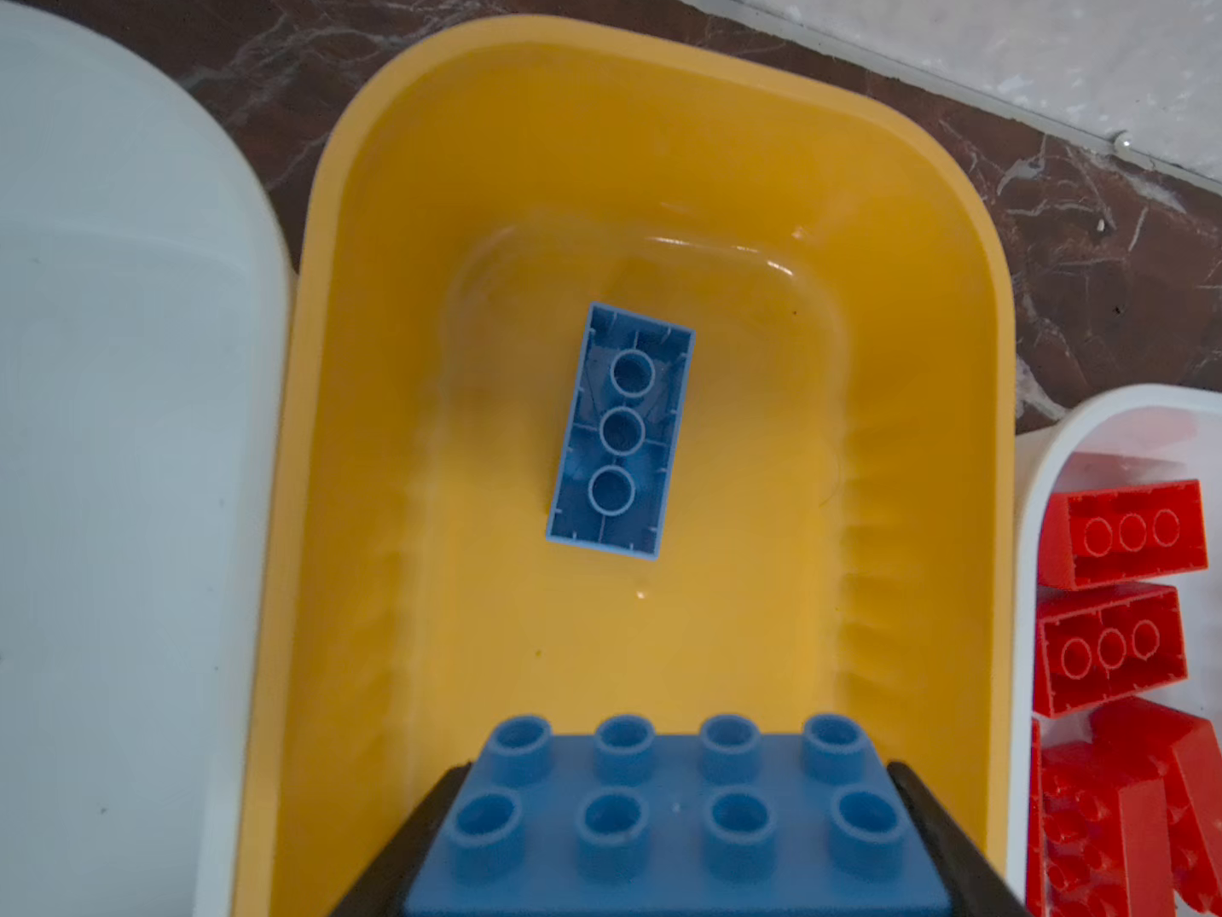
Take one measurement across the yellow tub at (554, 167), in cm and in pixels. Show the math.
Physical size: about 16.3 cm
Edge pixels: (275, 497), (1009, 519)
Size in pixels = sqrt((1009 - 275)^2 + (519 - 497)^2) = 734 px
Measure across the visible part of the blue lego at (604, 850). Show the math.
Physical size: about 6.1 cm
Edge pixels: (431, 850), (924, 850)
Size in pixels = 924 - 431 = 493 px
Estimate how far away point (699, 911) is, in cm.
6.0
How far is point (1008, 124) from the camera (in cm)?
23.4
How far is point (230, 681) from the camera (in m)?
0.104
